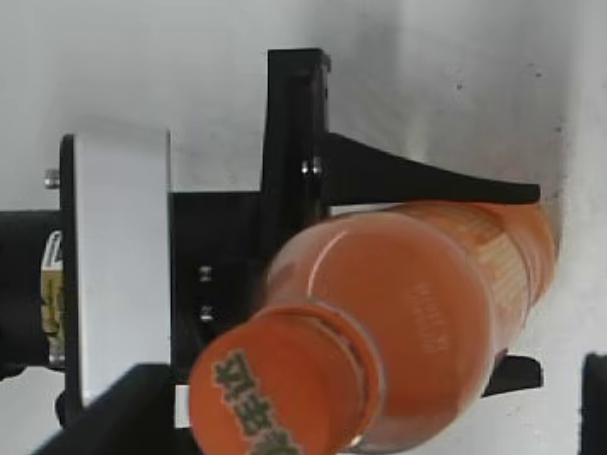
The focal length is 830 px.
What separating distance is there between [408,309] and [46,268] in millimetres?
147

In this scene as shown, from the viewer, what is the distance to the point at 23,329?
11.11 inches

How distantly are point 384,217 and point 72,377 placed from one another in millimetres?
83

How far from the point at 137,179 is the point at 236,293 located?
60 millimetres

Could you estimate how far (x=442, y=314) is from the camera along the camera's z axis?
0.582 feet

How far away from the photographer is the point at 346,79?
0.382 m

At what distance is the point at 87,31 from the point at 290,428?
33.3 centimetres

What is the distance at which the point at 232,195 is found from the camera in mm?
268

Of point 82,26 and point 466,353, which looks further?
point 82,26

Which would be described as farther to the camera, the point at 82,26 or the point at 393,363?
the point at 82,26

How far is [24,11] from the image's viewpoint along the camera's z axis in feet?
1.448

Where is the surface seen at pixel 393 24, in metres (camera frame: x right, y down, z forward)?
(0.040, -0.090, 0.371)

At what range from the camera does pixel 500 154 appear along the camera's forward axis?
35.9 centimetres

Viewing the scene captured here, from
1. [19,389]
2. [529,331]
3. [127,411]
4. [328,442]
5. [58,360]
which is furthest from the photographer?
[19,389]

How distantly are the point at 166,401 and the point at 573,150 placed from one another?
27.4 cm

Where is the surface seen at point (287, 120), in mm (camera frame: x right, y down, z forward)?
(-5, -35, 276)

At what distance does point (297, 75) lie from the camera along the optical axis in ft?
0.917

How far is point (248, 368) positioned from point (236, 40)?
0.281 m

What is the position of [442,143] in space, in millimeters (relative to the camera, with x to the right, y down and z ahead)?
(62, -37, 368)

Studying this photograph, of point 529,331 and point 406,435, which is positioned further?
point 529,331

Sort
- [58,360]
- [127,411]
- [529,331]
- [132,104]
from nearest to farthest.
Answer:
[127,411] → [58,360] → [529,331] → [132,104]

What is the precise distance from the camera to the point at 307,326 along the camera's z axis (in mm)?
149

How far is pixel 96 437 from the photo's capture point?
0.096 metres
